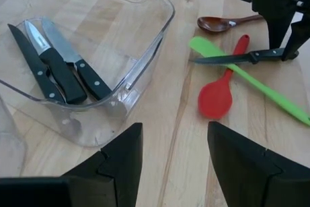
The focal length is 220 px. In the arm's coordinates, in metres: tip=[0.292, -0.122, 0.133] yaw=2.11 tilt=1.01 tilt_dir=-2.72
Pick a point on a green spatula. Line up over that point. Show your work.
Green spatula: at (253, 81)
Going straight down, the gripper lands at: (139, 189)
Offset right in the picture ~ 0.148 m
Offset up in the picture ~ 0.141 m
Picture right, in the arm's axes = (cos(yaw), sin(yaw)) = (cos(2.11), sin(2.11)) = (-0.513, 0.858)
Picture up, in the arm's axes = (-sin(yaw), cos(yaw)) = (-0.858, -0.513)
Move = offset right * picture right + offset up * picture up = 0.148 * (-0.513, 0.858) + 0.141 * (-0.858, -0.513) = (-0.197, 0.055) m
Goal = tip + move = (0.292, -0.122) + (-0.197, 0.055) = (0.095, -0.067) m
Length of the move = sqrt((-0.197)**2 + 0.055**2) = 0.205 m
Lined up before moving (within 0.02 m)? 0.205 >= 0.02, so no
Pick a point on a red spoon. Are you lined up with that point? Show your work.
Red spoon: at (219, 89)
Going straight down, the gripper lands at: (139, 189)
Offset right in the picture ~ 0.096 m
Offset up in the picture ~ 0.122 m
Picture right, in the arm's axes = (cos(yaw), sin(yaw)) = (cos(2.11), sin(2.11)) = (-0.513, 0.858)
Picture up, in the arm's axes = (-sin(yaw), cos(yaw)) = (-0.858, -0.513)
Move = offset right * picture right + offset up * picture up = 0.096 * (-0.513, 0.858) + 0.122 * (-0.858, -0.513) = (-0.154, 0.020) m
Goal = tip + move = (0.292, -0.122) + (-0.154, 0.020) = (0.138, -0.102) m
Length of the move = sqrt((-0.154)**2 + 0.020**2) = 0.155 m
Lined up (within 0.02 m)? 0.155 >= 0.02, so no
